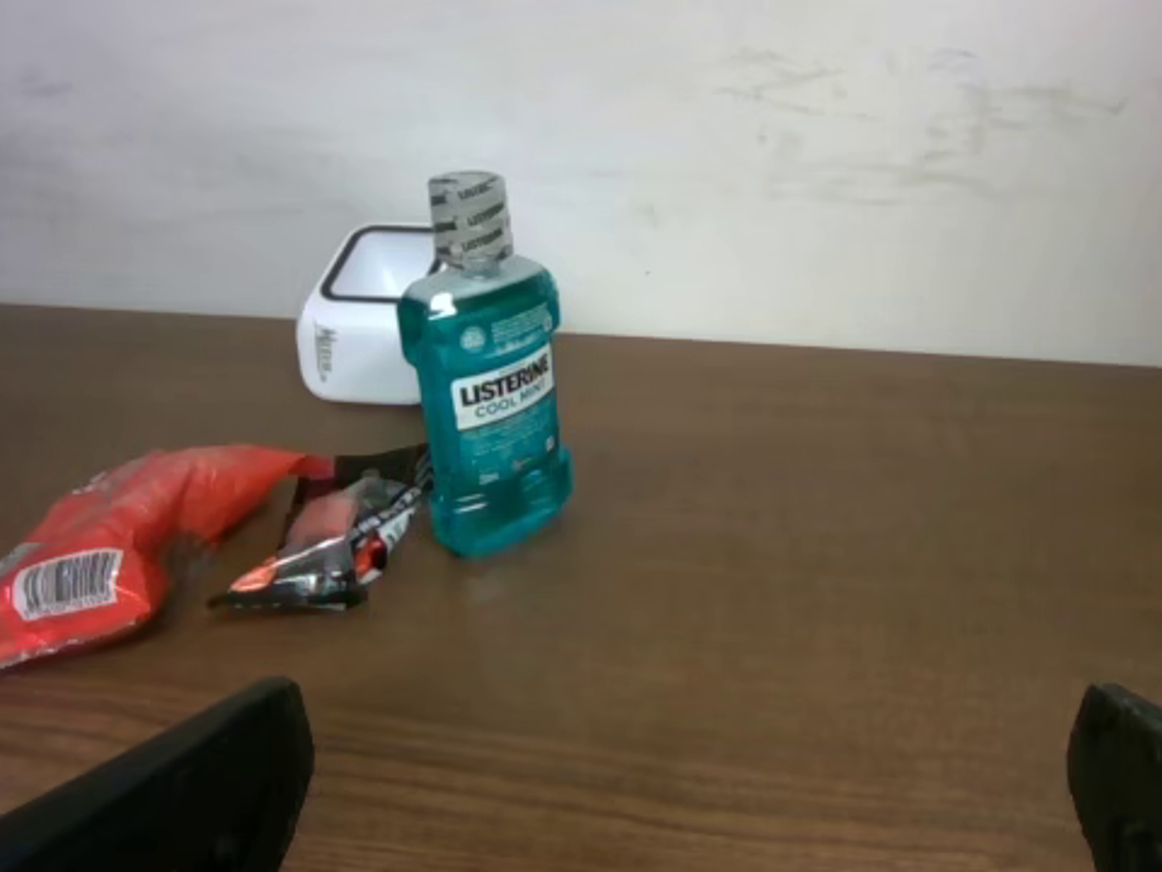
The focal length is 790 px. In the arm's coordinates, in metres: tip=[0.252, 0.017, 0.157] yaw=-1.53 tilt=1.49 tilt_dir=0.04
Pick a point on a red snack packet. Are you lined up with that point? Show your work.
Red snack packet: at (76, 584)
Spot straight below the gripper: below the picture
Offset right in the picture ~ -0.228 m
Offset up in the picture ~ 0.159 m
Picture right, in the arm's axes = (cos(yaw), sin(yaw)) = (cos(-1.53), sin(-1.53)) = (0.041, -0.999)
Picture up, in the arm's axes = (-sin(yaw), cos(yaw)) = (0.999, 0.041)
Move = offset right * picture right + offset up * picture up = -0.228 * (0.041, -0.999) + 0.159 * (0.999, 0.041) = (0.149, 0.234) m
Target = tip + move = (0.252, 0.017) + (0.149, 0.234) = (0.401, 0.251) m
Length of the move = sqrt(0.149**2 + 0.234**2) = 0.277 m
Lined up (within 0.02 m)? 0.277 >= 0.02, so no
